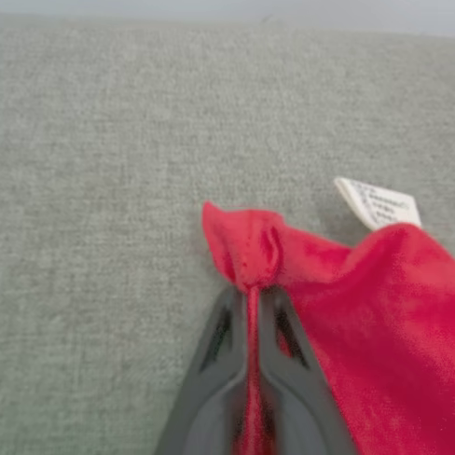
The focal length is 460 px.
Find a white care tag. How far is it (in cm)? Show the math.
Location: (379, 203)
Endpoints: (344, 199), (420, 221)
Size in pixels = √((420 - 344)² + (221 - 199)²) = 79 px
Actual size ≈ 2.2 cm
Distance from the camera = focal length · actual size / size in pixels = 460 · 2.2 / 79 = 12.8 cm
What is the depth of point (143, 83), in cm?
14.7
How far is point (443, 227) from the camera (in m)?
0.121
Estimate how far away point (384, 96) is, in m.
0.156
